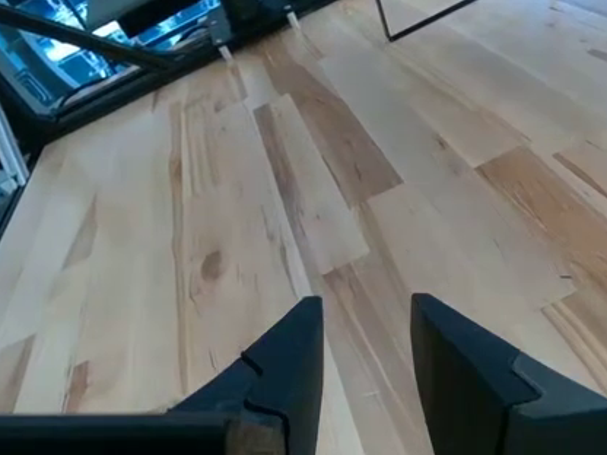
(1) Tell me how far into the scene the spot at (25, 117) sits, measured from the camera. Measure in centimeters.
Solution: Looks like 70.2 cm.
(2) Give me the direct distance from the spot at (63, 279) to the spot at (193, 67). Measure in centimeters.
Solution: Estimated: 40.0 cm.
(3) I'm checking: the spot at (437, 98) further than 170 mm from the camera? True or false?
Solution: true
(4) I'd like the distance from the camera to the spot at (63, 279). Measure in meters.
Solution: I'd estimate 0.428 m.
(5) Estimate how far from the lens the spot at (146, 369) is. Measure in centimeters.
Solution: Its depth is about 30.6 cm.
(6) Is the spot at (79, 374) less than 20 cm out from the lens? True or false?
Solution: false
